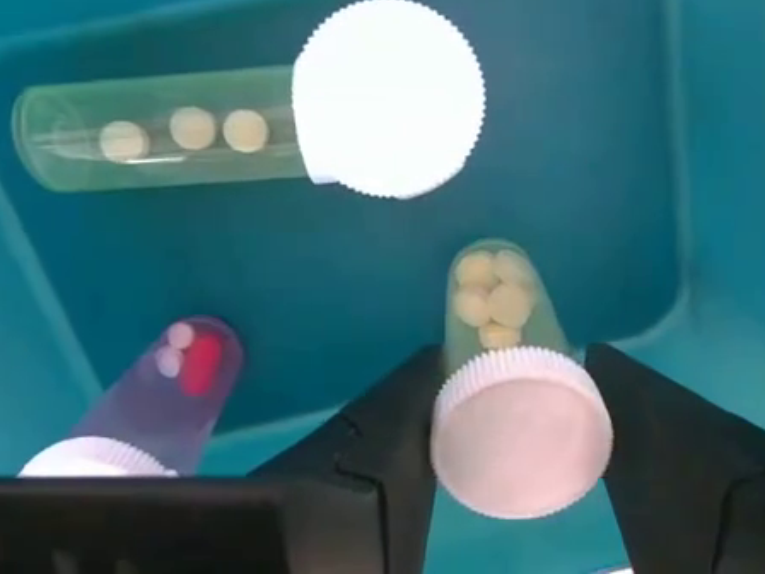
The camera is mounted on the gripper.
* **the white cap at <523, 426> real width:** 1.1 inches
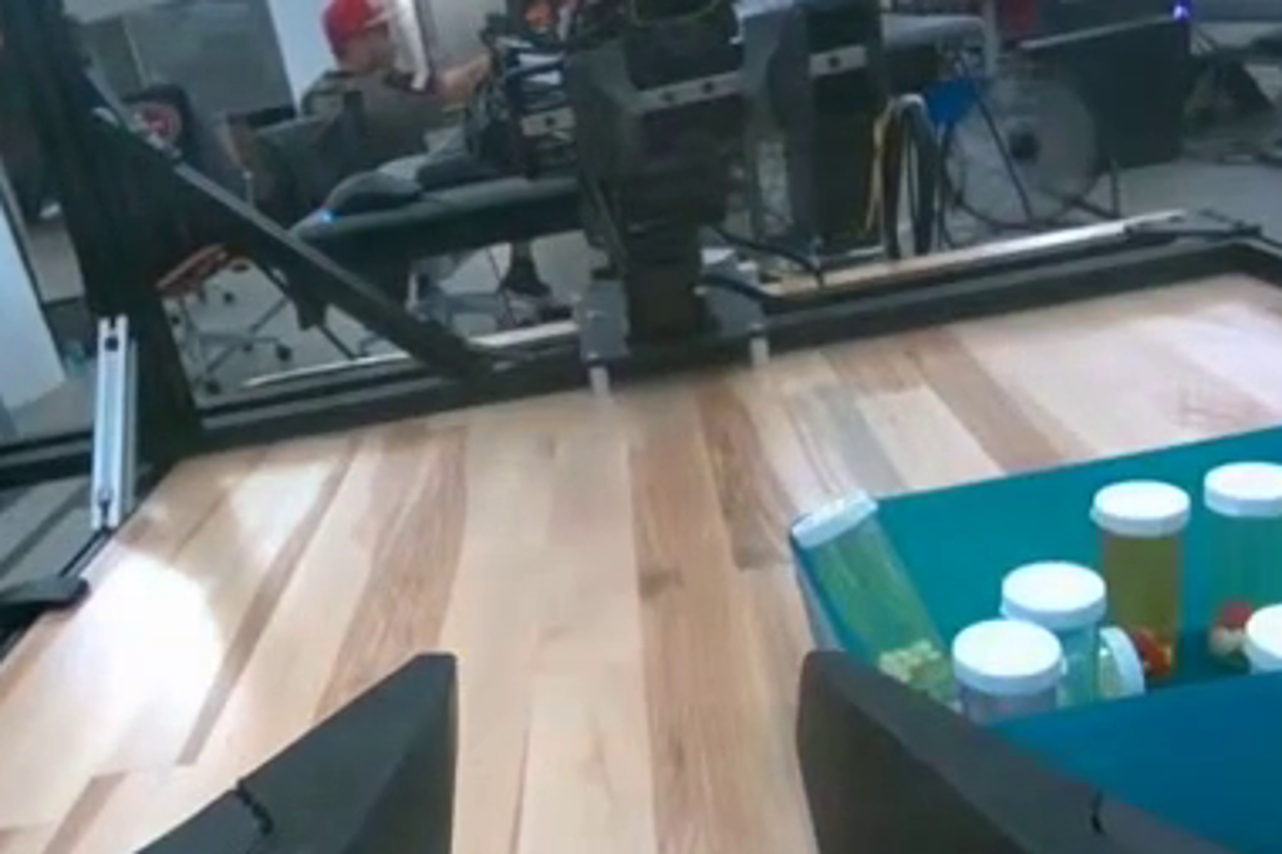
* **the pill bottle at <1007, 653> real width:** 1.0 inches
